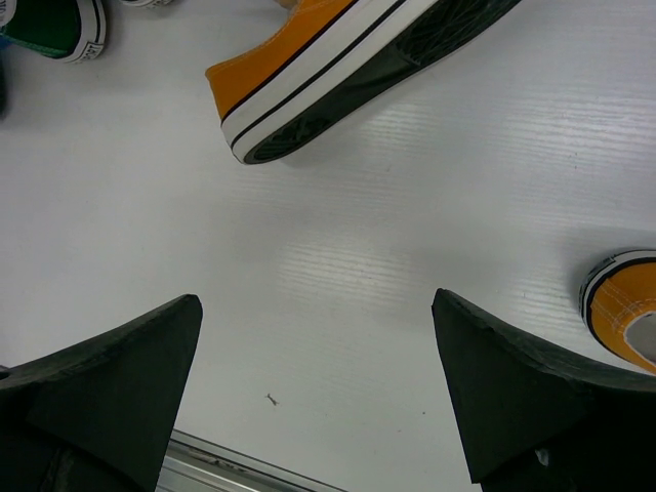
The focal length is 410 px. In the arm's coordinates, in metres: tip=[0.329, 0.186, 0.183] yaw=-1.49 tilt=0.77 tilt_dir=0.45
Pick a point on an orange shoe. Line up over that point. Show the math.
Orange shoe: pixel (618, 291)
Spot straight below the gripper: (393, 240)
Error right in the image ≈ 0.128 m
Error up in the image ≈ -0.015 m
Image right, in the arm's axes = (cos(yaw), sin(yaw)) = (cos(-1.49), sin(-1.49)) = (0.081, -0.997)
Image up, in the arm's axes = (-sin(yaw), cos(yaw)) = (0.997, 0.081)
Move = error right × image right + error up × image up = 0.128 × (0.081, -0.997) + (-0.015) × (0.997, 0.081) = (-0.005, -0.129) m
Goal = tip + move = (0.329, 0.186) + (-0.005, -0.129) = (0.324, 0.057) m
Distance to move = √((-0.005)² + (-0.129)²) = 0.129 m
Already lined up (within 0.02 m)? 0.129 ≥ 0.02, so no
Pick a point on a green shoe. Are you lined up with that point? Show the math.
Green shoe: pixel (63, 30)
Spot straight below the gripper: (393, 240)
Error right in the image ≈ -0.237 m
Error up in the image ≈ 0.155 m
Image right, in the arm's axes = (cos(yaw), sin(yaw)) = (cos(-1.49), sin(-1.49)) = (0.081, -0.997)
Image up, in the arm's axes = (-sin(yaw), cos(yaw)) = (0.997, 0.081)
Move = error right × image right + error up × image up = -0.237 × (0.081, -0.997) + 0.155 × (0.997, 0.081) = (0.135, 0.249) m
Goal = tip + move = (0.329, 0.186) + (0.135, 0.249) = (0.464, 0.435) m
Distance to move = √(0.135² + 0.249²) = 0.283 m
Lined up (within 0.02 m)? 0.283 ≥ 0.02, so no
